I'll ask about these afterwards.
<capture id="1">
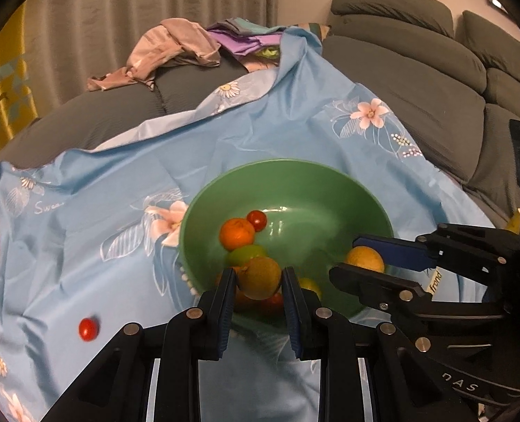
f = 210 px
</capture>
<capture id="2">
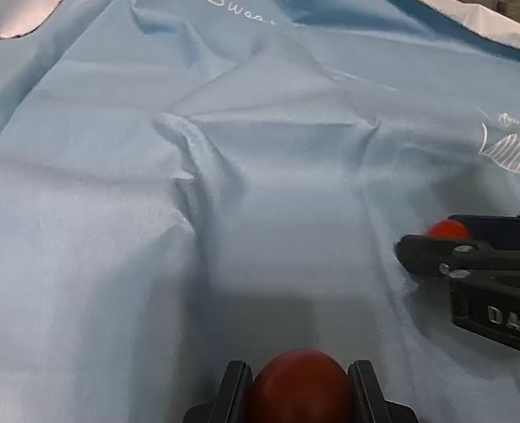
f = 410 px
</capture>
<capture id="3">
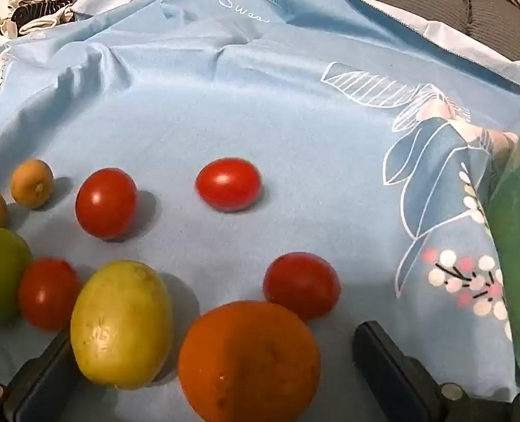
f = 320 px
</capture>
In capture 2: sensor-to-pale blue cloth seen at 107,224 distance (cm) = 15.3
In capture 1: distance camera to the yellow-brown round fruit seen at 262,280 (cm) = 10.6
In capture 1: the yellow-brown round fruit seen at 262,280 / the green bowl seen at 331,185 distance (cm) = 18.5
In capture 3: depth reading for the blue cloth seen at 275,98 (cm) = 22.7
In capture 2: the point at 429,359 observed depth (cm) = 15.2
